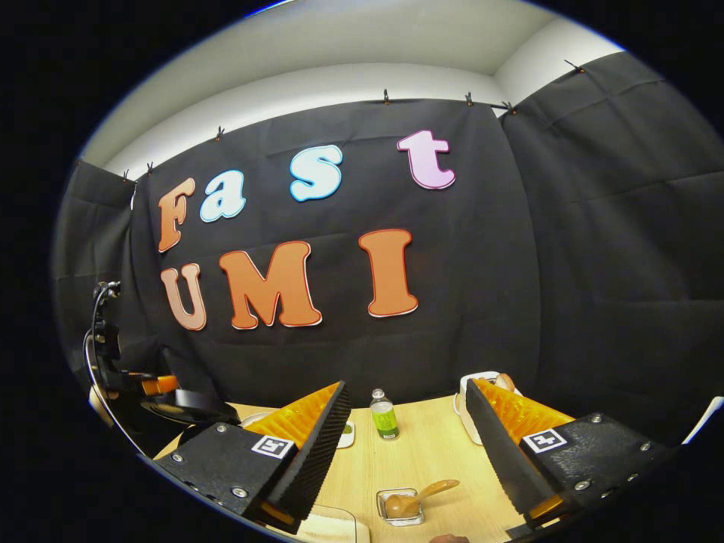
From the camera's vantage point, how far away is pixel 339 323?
0.76m

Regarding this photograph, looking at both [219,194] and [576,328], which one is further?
[219,194]

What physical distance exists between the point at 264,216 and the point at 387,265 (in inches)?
18.06

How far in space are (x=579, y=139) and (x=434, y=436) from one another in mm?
1108

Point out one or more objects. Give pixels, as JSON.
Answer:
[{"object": "wooden spoon", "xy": [424, 495]}, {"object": "thin black cable", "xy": [90, 354]}]

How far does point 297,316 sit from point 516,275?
0.76 m

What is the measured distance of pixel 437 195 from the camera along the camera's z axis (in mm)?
734

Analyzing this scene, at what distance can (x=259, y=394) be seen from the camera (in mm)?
787

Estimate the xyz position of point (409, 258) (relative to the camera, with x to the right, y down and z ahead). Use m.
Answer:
(0.149, -0.047, 0.743)

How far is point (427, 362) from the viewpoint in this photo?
74.7 cm

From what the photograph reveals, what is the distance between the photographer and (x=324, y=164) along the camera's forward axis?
0.75m

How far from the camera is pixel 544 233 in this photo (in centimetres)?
64.4

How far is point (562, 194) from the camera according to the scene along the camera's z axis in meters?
0.54

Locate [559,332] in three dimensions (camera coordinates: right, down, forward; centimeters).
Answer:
(65.3, 23.6, 58.6)

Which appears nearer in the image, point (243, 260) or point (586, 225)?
point (586, 225)

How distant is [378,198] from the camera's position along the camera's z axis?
2.433 ft

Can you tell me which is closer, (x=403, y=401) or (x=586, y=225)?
(x=586, y=225)

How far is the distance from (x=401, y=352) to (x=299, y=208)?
63.5 centimetres
